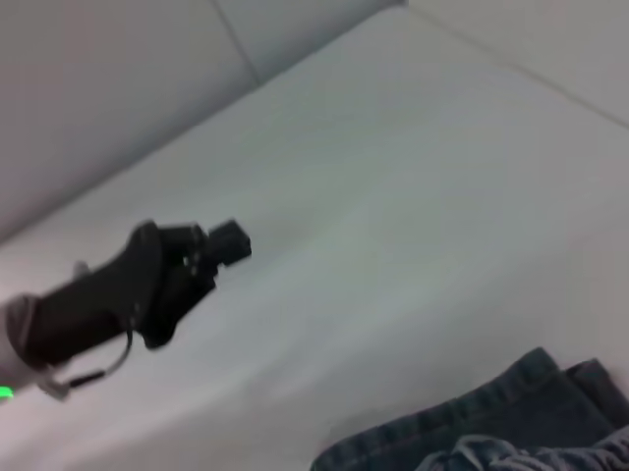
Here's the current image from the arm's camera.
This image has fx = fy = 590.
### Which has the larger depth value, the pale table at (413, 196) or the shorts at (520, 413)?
the pale table

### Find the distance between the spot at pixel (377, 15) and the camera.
~722 millimeters

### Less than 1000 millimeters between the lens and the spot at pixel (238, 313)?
yes

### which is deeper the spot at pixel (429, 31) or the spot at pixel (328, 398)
the spot at pixel (429, 31)

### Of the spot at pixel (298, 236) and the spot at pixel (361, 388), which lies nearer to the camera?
the spot at pixel (361, 388)

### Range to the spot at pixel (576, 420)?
~347 millimeters

